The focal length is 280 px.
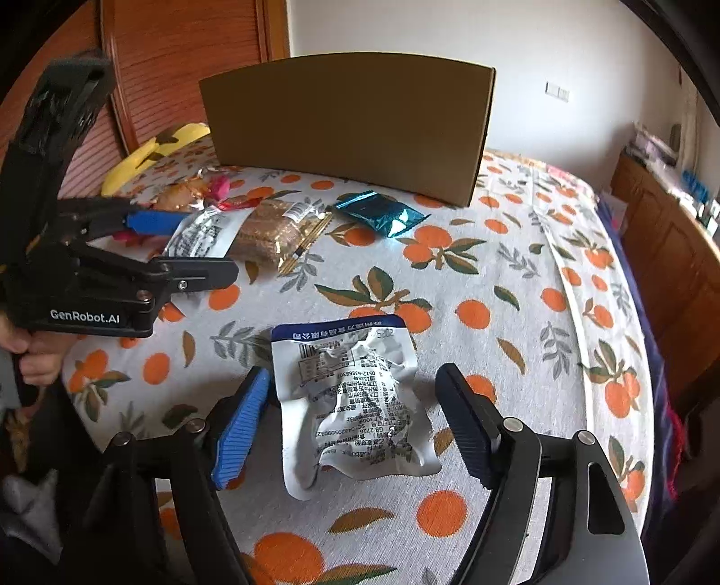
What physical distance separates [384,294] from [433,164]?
122 millimetres

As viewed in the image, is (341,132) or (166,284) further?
(341,132)

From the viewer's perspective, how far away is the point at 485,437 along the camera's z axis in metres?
0.066

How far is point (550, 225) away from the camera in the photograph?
204 millimetres

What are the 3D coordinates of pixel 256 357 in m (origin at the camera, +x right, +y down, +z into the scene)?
(-0.048, 0.029, 0.130)

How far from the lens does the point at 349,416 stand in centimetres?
9.3

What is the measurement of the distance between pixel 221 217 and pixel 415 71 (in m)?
0.169

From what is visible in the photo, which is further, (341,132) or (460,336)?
(341,132)

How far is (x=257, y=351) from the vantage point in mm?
132

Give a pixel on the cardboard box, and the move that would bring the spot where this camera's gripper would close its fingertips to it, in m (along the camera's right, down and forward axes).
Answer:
[347, 125], offset (-0.006, -0.181, 0.071)

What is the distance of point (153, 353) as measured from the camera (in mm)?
129

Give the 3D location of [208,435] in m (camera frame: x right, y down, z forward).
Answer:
(-0.043, 0.041, 0.067)

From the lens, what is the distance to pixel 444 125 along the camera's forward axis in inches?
6.59

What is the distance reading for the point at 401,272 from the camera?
0.166m

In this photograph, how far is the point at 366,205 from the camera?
20.0 centimetres

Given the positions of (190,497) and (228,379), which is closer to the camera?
(190,497)

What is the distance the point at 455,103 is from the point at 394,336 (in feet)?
0.546

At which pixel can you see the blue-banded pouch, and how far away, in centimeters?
[356,401], 9.6 centimeters

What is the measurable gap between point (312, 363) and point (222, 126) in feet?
0.971
